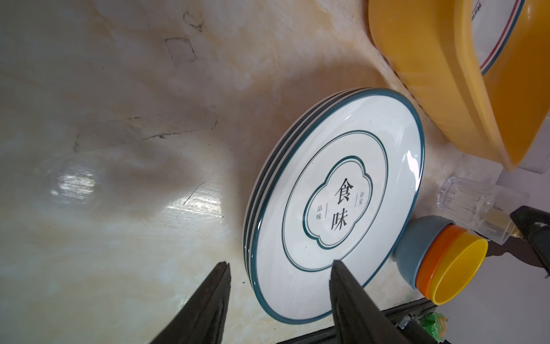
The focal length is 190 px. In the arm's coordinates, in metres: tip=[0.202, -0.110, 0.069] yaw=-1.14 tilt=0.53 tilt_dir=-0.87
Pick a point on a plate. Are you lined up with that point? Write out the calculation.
Plate: pixel (333, 197)
Going straight down, the gripper lands at: (254, 241)
Gap right in the picture ≈ 0.084 m
Gap up in the picture ≈ -0.003 m
Picture right, in the arm's axes = (cos(yaw), sin(yaw)) = (cos(-1.14), sin(-1.14)) = (0.418, -0.909)
Picture up, in the arm's axes = (-sin(yaw), cos(yaw)) = (0.909, 0.418)
Move = gap right * picture right + gap up * picture up = 0.084 * (0.418, -0.909) + (-0.003) * (0.909, 0.418) = (0.032, -0.078) m
New position = tip + move = (0.202, -0.110) + (0.032, -0.078) = (0.234, -0.188) m
Length of the move = sqrt(0.032^2 + (-0.078)^2) = 0.084 m
Lined up (within 0.02 m)? 0.084 >= 0.02, so no
